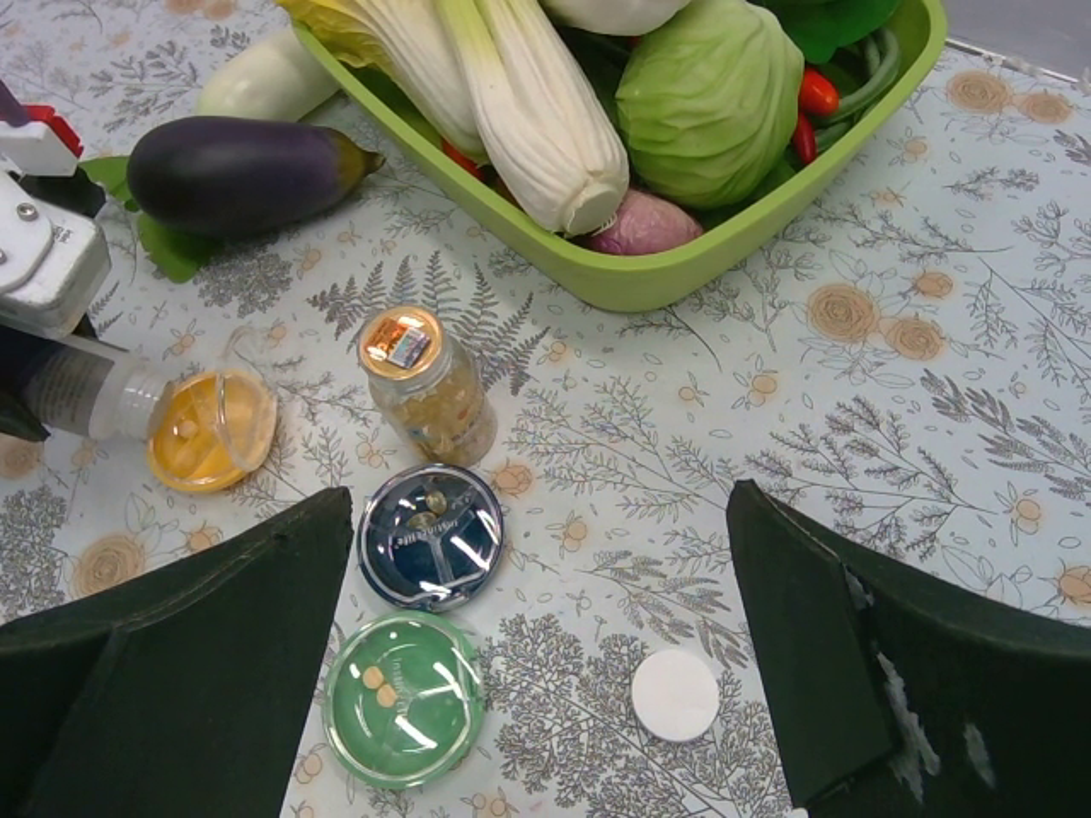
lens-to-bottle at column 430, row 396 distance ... 0.298 metres
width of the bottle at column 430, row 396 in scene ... 0.049 metres
